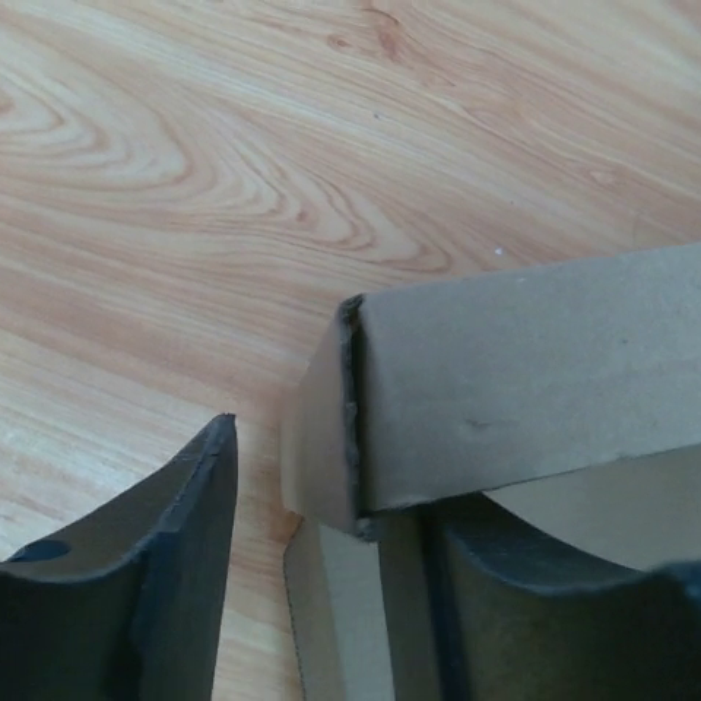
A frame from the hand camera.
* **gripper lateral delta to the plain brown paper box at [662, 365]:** right 0.050 m
